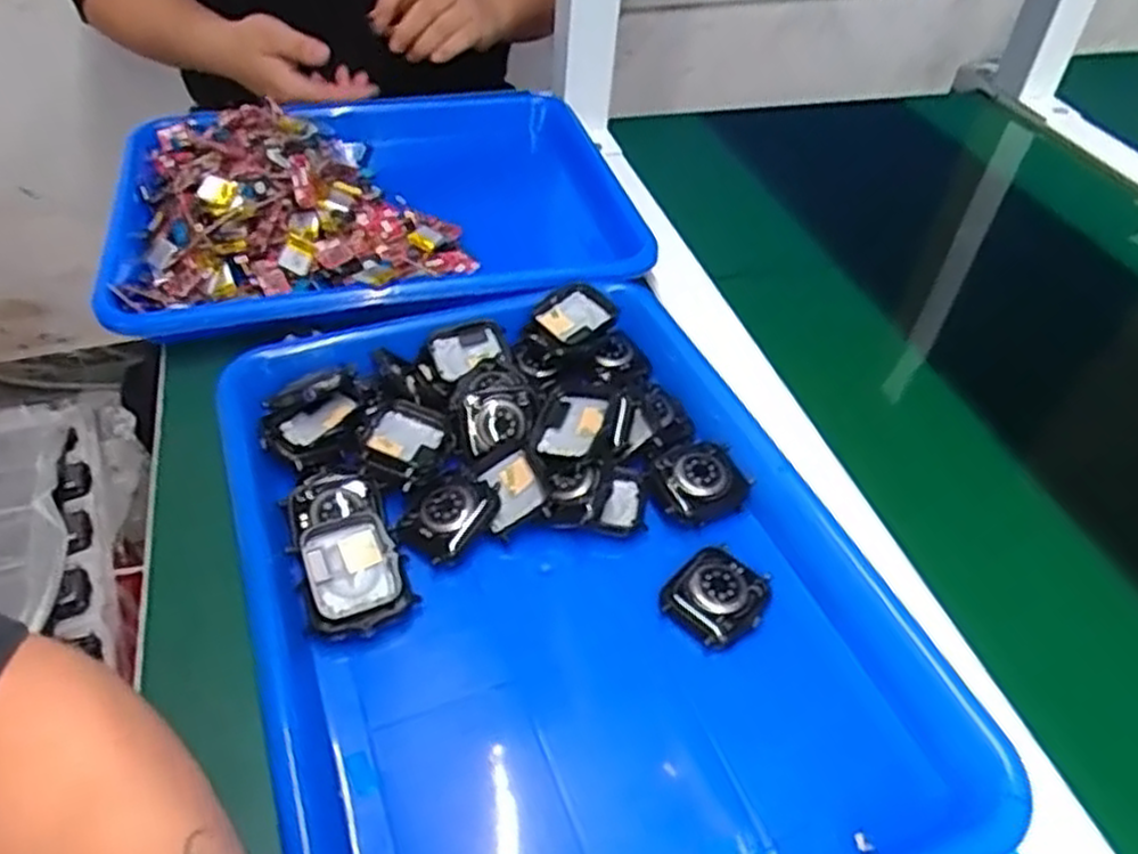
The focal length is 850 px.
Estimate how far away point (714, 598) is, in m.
0.364
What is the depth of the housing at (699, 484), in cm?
41.0
